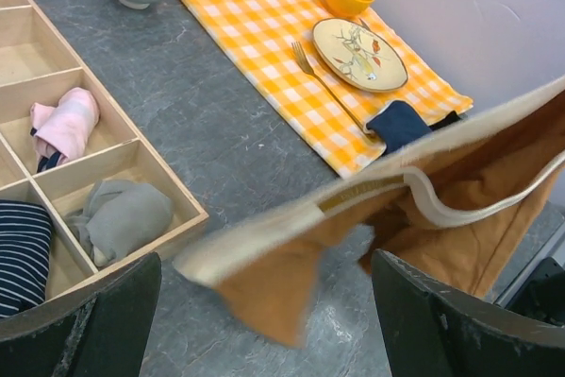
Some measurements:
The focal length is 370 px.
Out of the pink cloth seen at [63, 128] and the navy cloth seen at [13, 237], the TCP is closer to the navy cloth.
